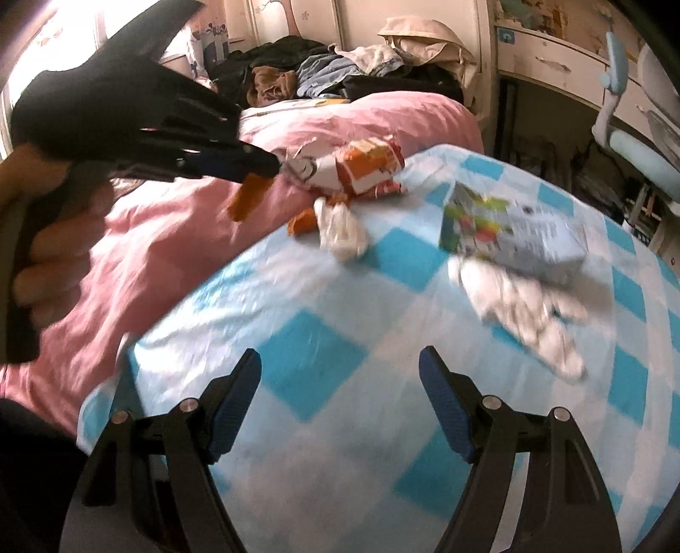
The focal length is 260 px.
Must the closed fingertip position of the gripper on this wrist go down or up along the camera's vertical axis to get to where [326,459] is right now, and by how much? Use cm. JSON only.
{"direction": "down", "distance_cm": 4.9}

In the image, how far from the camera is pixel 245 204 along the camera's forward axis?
17.0 centimetres

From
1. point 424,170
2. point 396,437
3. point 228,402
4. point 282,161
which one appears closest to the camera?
point 228,402

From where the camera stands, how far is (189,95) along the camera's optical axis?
71mm

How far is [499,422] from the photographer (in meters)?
0.060

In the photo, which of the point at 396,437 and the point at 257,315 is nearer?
the point at 396,437

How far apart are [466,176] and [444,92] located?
486 millimetres

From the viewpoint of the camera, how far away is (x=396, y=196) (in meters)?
0.255

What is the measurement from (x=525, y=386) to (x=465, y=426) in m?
0.090

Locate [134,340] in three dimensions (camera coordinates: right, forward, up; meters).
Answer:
(-0.170, 0.163, -0.046)

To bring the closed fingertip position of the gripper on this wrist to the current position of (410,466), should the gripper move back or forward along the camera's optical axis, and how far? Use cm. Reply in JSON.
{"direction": "back", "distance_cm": 2.7}

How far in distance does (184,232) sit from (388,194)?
0.204 metres

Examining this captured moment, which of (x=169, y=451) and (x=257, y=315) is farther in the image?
(x=257, y=315)

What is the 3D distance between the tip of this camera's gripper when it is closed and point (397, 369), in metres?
0.034

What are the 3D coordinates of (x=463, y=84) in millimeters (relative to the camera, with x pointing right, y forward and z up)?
(395, 585, 650)

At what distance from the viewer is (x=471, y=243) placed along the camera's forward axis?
7.00 inches

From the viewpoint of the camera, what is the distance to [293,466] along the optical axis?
10.7 centimetres

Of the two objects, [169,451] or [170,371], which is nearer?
[169,451]

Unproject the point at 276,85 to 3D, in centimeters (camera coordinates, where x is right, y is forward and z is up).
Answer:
(-23.8, 74.8, 74.9)

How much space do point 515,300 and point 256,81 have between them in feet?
3.702

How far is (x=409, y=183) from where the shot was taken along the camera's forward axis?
0.270 metres

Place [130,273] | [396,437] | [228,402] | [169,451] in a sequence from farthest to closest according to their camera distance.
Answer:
[130,273], [396,437], [228,402], [169,451]

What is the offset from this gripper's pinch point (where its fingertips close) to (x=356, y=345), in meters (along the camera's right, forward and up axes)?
(0.009, 0.023, 0.001)

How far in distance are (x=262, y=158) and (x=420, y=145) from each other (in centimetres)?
30.0

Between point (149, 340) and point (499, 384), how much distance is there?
24.5cm

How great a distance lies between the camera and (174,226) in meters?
0.202

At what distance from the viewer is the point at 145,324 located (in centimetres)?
17.1
